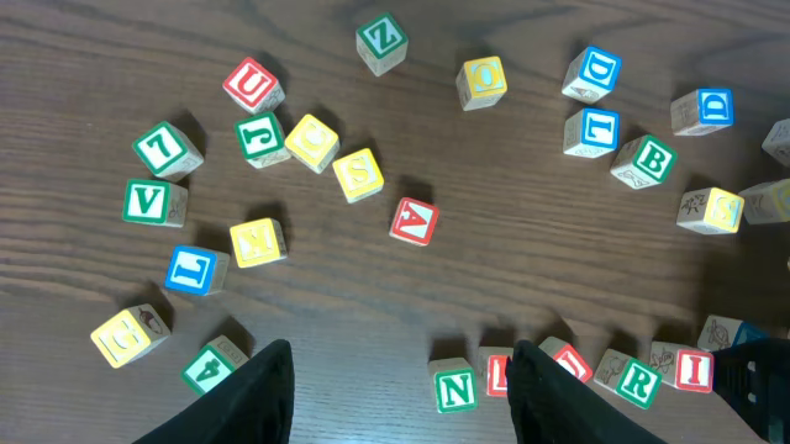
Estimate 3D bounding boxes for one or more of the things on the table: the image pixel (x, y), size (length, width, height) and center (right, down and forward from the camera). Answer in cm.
yellow letter block: [131, 333]; [3.8, 3.3, 3.1]; [-18.7, 8.1, 28.9] cm
blue letter block: [198, 271]; [3.3, 3.2, 3.1]; [-14.3, 3.5, 29.6] cm
green letter block: [164, 204]; [3.3, 3.1, 3.1]; [-17.6, -1.3, 29.8] cm
green letter block: [453, 379]; [3.3, 3.0, 3.1]; [4.2, 12.2, 30.3] cm
green letter block: [261, 138]; [3.3, 3.2, 3.1]; [-9.9, -6.0, 30.7] cm
red letter block: [251, 85]; [3.3, 3.2, 3.0]; [-10.7, -10.0, 31.0] cm
green letter block: [382, 43]; [3.4, 3.3, 3.0]; [-1.1, -13.9, 32.0] cm
yellow letter block: [482, 83]; [3.2, 3.2, 3.0]; [6.8, -10.9, 32.4] cm
yellow letter block: [715, 210]; [3.4, 3.3, 3.1]; [26.0, -0.7, 33.0] cm

